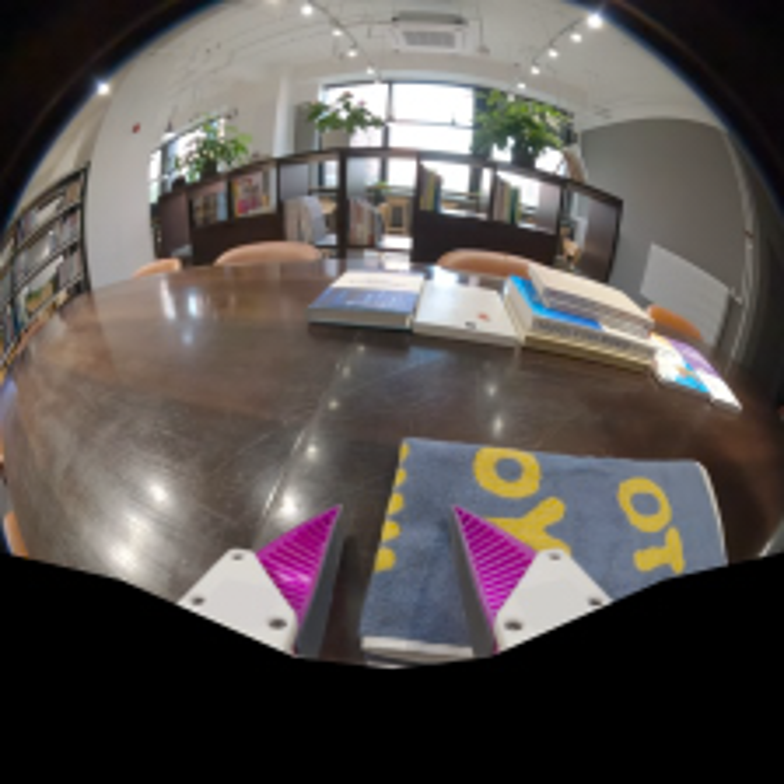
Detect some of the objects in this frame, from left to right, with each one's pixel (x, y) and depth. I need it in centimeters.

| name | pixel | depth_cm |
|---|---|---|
| orange chair | [257, 253] | 82.5 |
| book | [355, 299] | 43.9 |
| book | [460, 313] | 44.4 |
| orange chair | [463, 260] | 75.9 |
| dark wooden bookshelf | [463, 222] | 130.7 |
| book | [533, 316] | 39.0 |
| book | [537, 341] | 39.7 |
| book | [565, 292] | 39.8 |
| blue towel | [631, 526] | 16.0 |

